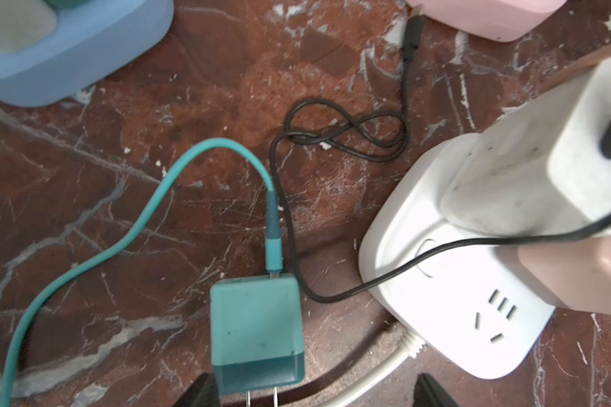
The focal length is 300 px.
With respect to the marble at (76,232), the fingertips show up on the right side of the frame.
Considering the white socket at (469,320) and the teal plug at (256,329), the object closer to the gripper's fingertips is the teal plug.
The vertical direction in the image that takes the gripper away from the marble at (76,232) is down.
